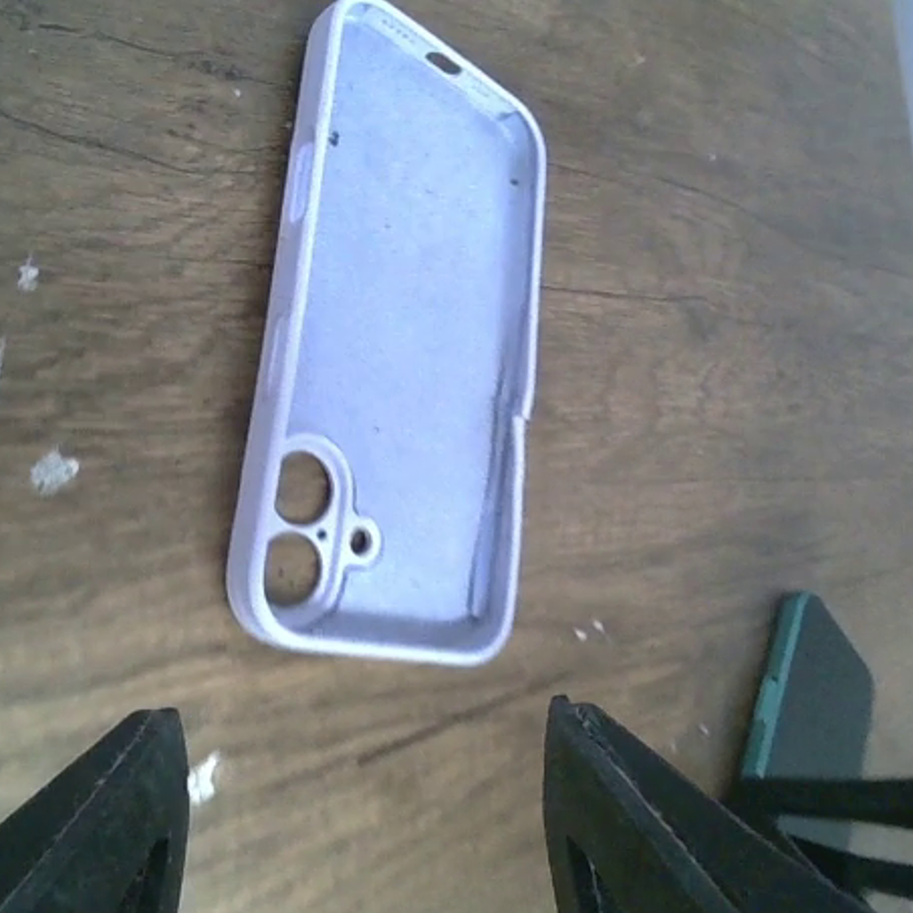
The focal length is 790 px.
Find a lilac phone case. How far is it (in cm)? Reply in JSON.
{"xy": [404, 279], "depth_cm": 19.4}
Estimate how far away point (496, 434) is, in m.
0.206
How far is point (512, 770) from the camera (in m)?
0.205
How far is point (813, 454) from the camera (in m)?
0.325
